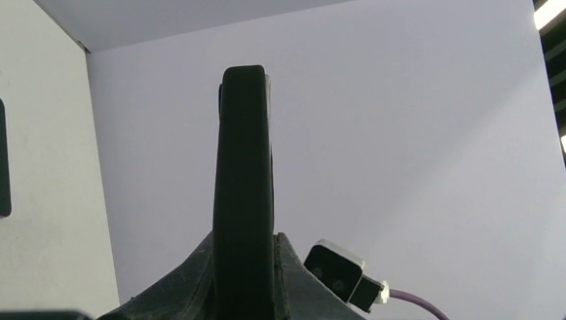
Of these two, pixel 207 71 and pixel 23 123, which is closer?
pixel 23 123

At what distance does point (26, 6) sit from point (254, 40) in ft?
1.393

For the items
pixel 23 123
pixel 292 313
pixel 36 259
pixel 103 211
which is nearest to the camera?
pixel 292 313

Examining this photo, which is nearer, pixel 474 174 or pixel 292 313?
pixel 292 313

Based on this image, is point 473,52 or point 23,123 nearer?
point 23,123

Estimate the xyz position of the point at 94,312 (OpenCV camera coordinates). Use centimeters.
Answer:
(-29.2, 23.7, 62.4)

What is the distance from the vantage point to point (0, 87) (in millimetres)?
517

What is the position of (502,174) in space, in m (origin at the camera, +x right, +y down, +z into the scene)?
(0.445, 0.031, 0.871)

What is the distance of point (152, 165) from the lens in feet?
2.730

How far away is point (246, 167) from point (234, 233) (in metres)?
0.015

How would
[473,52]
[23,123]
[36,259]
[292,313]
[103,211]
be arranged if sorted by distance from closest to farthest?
[292,313]
[36,259]
[23,123]
[103,211]
[473,52]

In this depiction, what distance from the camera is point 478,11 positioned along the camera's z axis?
0.934 m

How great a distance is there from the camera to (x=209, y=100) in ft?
2.848

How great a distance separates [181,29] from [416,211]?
60.4 cm

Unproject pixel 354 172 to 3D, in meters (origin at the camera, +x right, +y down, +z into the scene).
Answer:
(0.141, 0.026, 0.850)

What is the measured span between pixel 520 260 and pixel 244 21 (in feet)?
2.438

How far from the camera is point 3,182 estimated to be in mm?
465

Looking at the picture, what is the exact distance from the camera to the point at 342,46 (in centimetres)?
90.8

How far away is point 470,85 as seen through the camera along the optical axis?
903 millimetres

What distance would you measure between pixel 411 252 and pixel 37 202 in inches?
25.79

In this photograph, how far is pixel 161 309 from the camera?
76mm

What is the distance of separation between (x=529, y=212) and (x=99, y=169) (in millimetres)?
848

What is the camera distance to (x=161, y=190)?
821 mm
